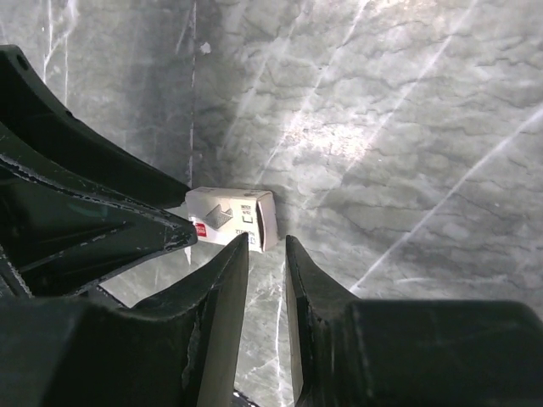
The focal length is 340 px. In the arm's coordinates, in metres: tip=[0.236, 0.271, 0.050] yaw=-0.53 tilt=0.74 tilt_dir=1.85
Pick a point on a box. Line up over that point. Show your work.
Box: pixel (223, 214)
Where the gripper would land: (307, 213)
Offset right in the picture ~ -0.044 m
Offset up in the picture ~ -0.005 m
Picture right, in the arm's axes = (cos(yaw), sin(yaw)) = (cos(-0.53), sin(-0.53)) = (0.863, -0.506)
Picture up, in the arm's axes = (-sin(yaw), cos(yaw)) = (0.506, 0.863)
Move = offset right * picture right + offset up * picture up = -0.044 * (0.863, -0.506) + (-0.005) * (0.506, 0.863) = (-0.041, 0.018) m
Goal = tip + move = (0.236, 0.271) + (-0.041, 0.018) = (0.195, 0.289) m
Length of the move = sqrt((-0.041)**2 + 0.018**2) = 0.045 m
Already lined up (within 0.02 m)? 0.045 >= 0.02, so no
